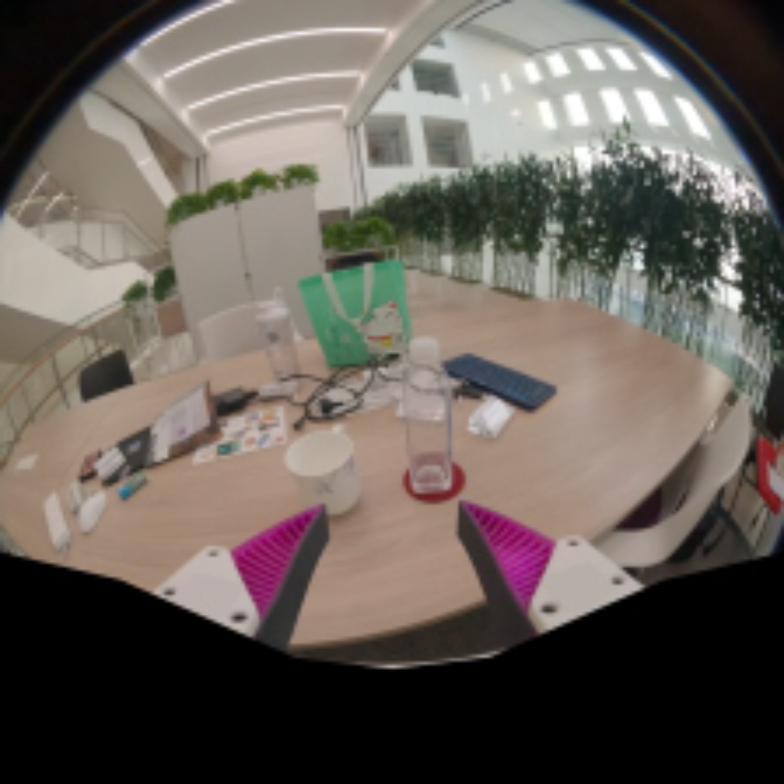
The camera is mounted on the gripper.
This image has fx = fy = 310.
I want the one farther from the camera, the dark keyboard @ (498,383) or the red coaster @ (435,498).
dark keyboard

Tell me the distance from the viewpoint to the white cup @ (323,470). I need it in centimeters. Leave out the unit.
36.8

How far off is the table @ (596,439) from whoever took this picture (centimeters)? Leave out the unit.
45.4

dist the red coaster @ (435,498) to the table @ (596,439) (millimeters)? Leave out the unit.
316

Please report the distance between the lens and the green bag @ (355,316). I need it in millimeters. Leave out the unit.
759

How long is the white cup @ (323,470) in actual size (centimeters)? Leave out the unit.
10.5

